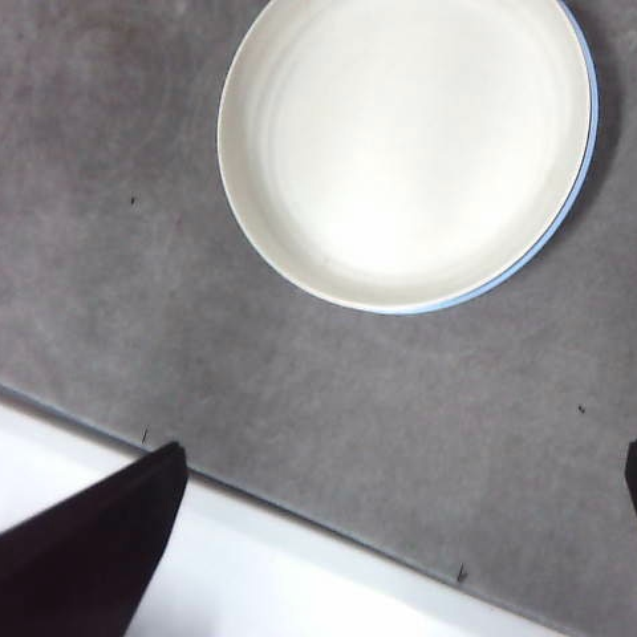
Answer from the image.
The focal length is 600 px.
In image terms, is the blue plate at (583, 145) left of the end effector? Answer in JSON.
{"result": false}
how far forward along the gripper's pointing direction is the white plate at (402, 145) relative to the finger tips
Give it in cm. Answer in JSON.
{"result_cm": 25.3}
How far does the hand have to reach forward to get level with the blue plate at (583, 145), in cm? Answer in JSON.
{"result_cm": 21.1}
